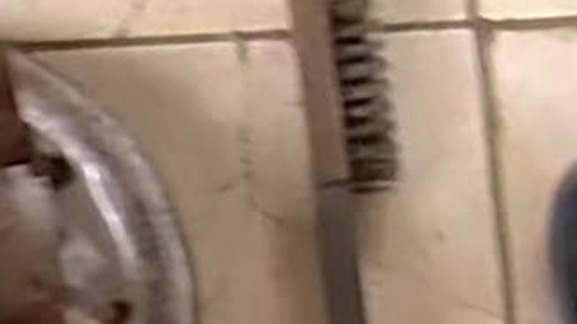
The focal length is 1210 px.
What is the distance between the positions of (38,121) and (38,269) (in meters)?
0.268

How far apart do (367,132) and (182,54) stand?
10.4cm

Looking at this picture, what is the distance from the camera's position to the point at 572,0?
2.120 ft

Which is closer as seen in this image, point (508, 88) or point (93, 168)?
point (93, 168)

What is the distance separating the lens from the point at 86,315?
1.875 ft

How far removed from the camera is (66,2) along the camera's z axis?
638 millimetres

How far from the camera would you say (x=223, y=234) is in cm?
60.9

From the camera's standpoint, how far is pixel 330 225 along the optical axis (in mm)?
599

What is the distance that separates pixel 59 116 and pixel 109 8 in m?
0.083

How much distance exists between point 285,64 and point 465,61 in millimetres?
93

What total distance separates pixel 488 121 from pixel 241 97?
12.9 centimetres

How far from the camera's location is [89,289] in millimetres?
579

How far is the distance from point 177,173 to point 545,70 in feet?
0.663

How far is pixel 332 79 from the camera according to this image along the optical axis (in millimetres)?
604

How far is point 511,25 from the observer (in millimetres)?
647

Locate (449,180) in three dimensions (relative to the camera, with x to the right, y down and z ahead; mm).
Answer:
(82, 10, 620)

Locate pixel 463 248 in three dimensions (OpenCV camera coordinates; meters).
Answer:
(0.088, 0.043, 0.613)

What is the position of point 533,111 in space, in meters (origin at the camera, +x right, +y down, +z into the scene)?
(0.128, -0.027, 0.639)

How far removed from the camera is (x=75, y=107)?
0.586m
